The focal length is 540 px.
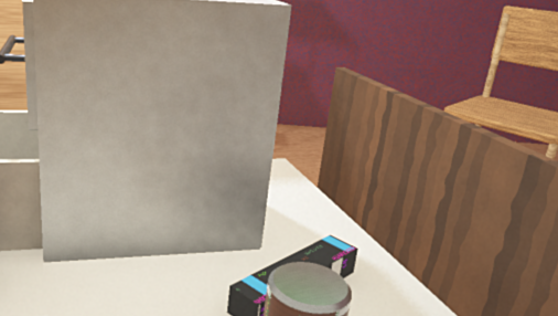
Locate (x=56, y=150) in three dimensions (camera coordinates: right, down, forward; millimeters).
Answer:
(-254, -8, 595)

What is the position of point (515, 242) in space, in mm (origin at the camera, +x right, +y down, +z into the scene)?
(285, 103, 695)

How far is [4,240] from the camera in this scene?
62.9 cm

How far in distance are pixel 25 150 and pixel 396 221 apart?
601mm

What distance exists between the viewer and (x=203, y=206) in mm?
686

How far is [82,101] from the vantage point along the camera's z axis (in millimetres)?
584

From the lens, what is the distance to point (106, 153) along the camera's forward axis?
616mm

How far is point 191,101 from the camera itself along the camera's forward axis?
0.63m

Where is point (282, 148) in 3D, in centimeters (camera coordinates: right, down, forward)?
(1.7, -5.1, 293.9)

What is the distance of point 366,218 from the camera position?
0.99m

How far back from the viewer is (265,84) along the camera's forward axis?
2.144 feet

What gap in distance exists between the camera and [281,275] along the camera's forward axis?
1.601 feet

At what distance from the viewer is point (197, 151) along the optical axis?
25.81 inches
